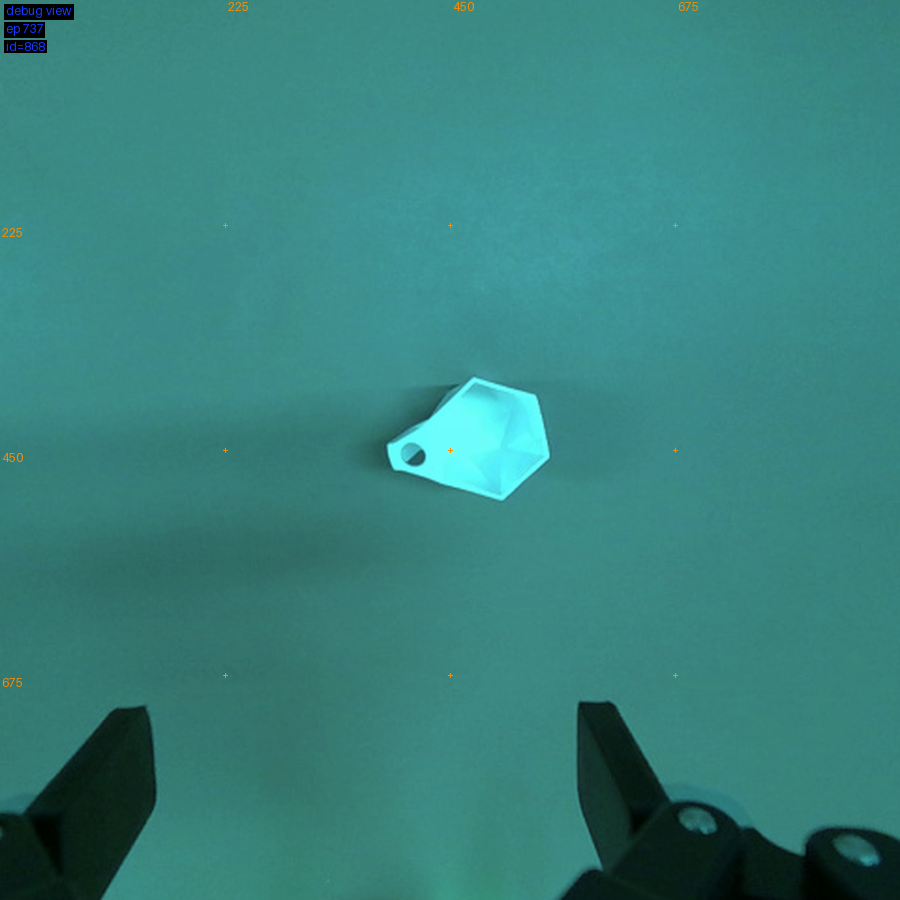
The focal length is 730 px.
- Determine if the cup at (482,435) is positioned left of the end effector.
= Nope
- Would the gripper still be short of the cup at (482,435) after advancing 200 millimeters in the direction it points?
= Yep
